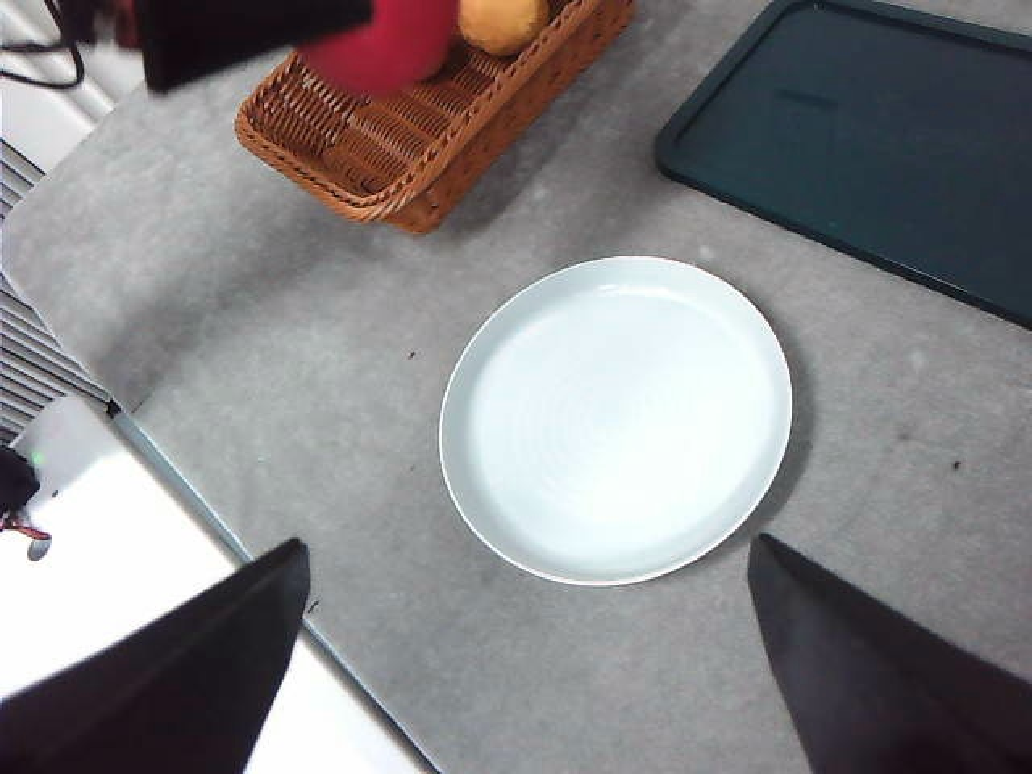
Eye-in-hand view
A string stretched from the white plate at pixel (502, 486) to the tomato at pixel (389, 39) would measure 8.8 in.
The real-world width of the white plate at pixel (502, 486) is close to 7.3 in.
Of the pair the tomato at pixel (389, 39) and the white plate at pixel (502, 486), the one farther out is the white plate.
